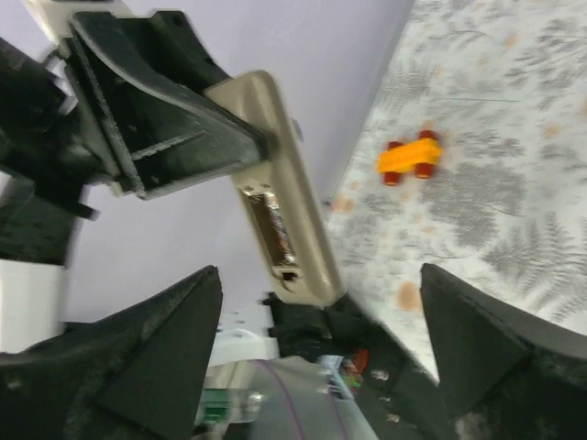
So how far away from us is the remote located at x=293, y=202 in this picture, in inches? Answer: approximately 8.1 inches
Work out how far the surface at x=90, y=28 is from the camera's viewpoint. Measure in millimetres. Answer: approximately 206 millimetres
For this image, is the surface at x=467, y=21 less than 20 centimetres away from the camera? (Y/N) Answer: N
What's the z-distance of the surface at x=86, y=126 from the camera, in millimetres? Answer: approximately 234 millimetres
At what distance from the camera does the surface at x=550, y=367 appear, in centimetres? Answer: approximately 6.0 centimetres
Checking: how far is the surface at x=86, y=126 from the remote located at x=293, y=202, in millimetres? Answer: approximately 128 millimetres
